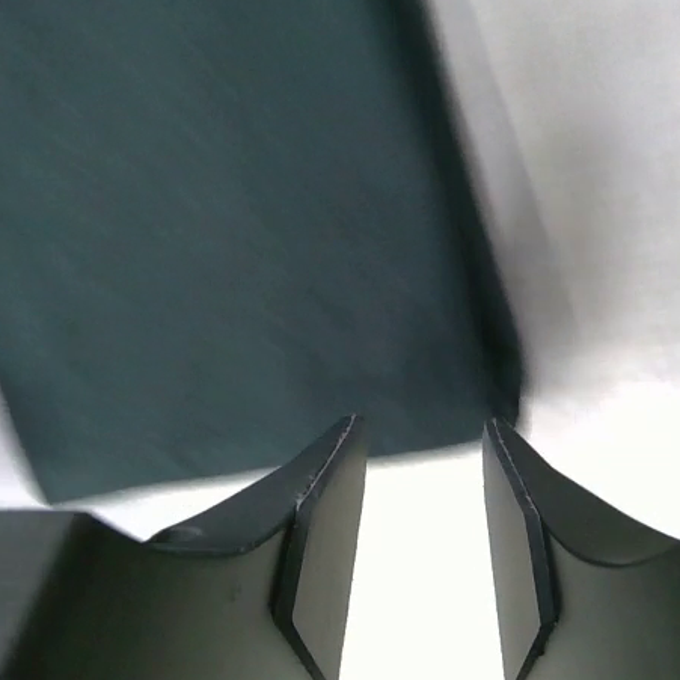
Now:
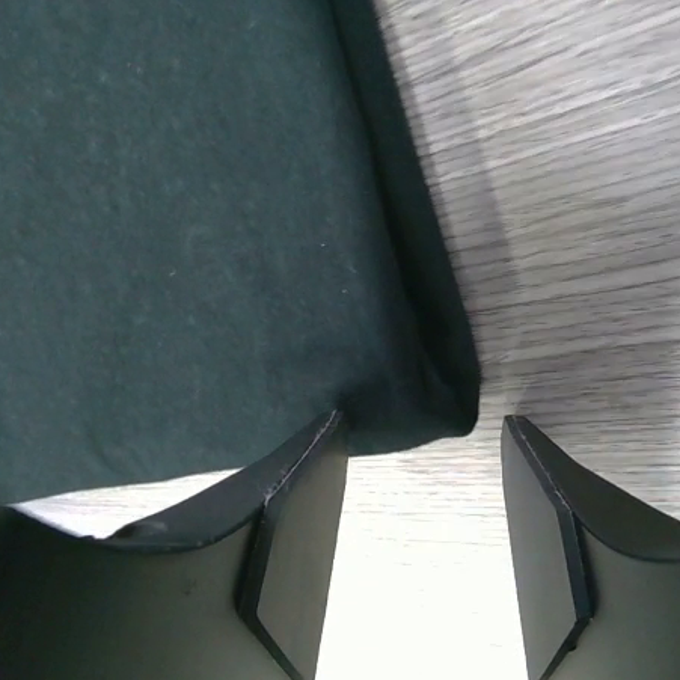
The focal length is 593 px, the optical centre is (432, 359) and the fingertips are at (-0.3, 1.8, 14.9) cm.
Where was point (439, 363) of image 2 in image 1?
[488, 352]
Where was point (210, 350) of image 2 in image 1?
[279, 361]
